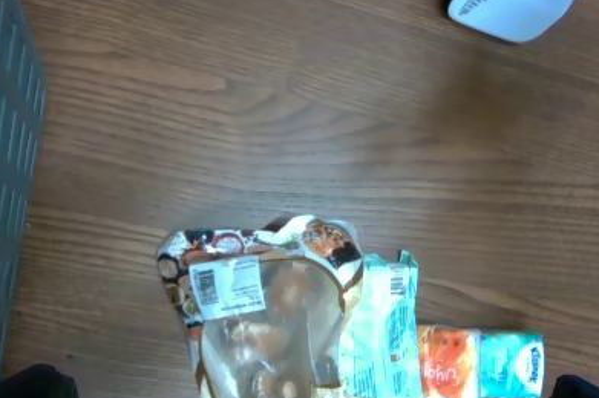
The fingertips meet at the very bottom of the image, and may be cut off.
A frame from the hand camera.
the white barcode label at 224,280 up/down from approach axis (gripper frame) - 114 millimetres down
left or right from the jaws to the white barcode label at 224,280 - left
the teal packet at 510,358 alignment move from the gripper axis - 165 millimetres to the right and 204 millimetres down
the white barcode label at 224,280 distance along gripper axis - 215 millimetres
